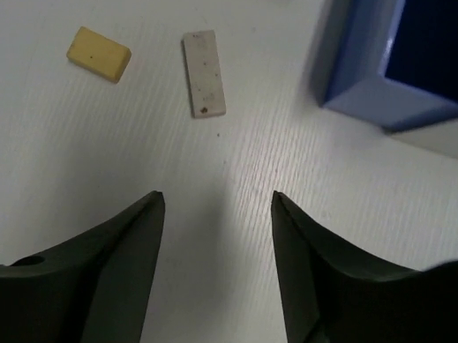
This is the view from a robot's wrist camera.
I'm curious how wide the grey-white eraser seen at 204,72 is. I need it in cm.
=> Something like 2.2 centimetres.
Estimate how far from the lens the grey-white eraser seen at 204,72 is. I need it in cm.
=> I'd say 22.1 centimetres.
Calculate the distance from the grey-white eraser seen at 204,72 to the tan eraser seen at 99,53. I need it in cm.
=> About 6.6 centimetres, straight-line.
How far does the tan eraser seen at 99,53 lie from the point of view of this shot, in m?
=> It's roughly 0.214 metres from the lens.
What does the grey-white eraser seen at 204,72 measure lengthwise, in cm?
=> My estimate is 5.6 centimetres.
